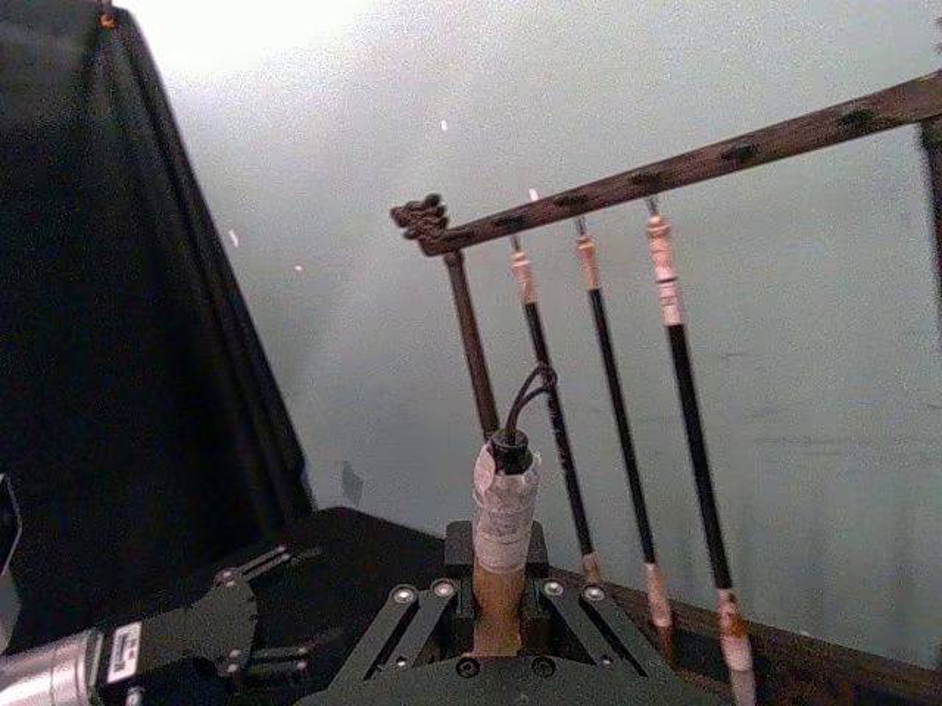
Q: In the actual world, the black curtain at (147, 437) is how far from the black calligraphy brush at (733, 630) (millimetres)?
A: The vector from the black curtain at (147, 437) to the black calligraphy brush at (733, 630) has a length of 875 millimetres.
